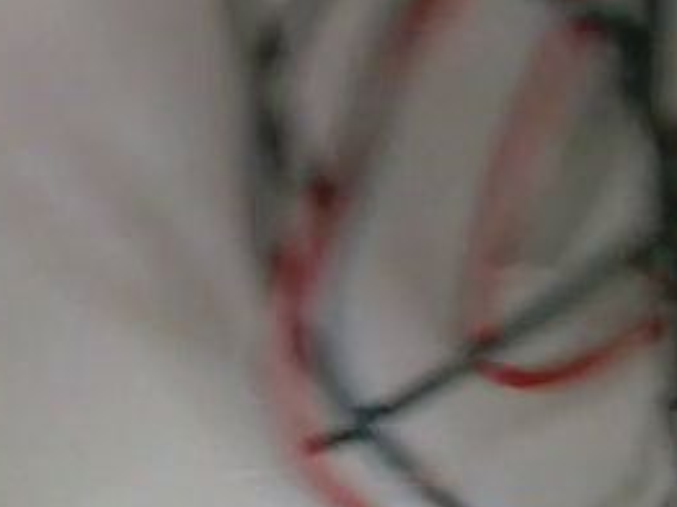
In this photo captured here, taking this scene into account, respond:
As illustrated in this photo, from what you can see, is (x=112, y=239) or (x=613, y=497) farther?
(x=613, y=497)

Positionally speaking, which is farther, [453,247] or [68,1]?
[453,247]

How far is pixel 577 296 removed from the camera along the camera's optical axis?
21.9 cm

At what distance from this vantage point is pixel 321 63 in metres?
0.172

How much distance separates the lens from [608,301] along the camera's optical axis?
226mm

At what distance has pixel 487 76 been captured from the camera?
20.2 cm

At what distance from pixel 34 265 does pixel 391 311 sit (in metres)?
0.069

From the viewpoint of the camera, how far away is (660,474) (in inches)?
9.29

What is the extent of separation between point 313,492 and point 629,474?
0.089 m

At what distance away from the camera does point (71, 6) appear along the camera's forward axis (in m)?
0.139

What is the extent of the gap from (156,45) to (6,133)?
0.029m

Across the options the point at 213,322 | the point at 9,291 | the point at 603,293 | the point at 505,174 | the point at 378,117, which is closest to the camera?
the point at 9,291

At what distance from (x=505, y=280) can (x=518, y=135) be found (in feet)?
0.096

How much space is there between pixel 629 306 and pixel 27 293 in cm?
14.2

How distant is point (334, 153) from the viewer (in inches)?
6.82

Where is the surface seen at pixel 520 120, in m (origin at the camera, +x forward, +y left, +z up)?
(0.209, -0.035, 0.027)

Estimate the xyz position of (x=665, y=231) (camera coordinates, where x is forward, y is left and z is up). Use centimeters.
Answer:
(24.1, -7.2, 0.5)

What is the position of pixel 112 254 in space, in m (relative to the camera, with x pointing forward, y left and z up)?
(0.143, 0.032, 0.000)

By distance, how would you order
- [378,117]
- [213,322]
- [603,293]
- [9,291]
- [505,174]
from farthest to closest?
[603,293] > [505,174] > [378,117] > [213,322] > [9,291]

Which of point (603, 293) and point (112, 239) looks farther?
point (603, 293)

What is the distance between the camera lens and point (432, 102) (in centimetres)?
19.1

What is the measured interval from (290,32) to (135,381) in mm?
63

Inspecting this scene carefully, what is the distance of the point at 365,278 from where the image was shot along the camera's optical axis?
17.7cm
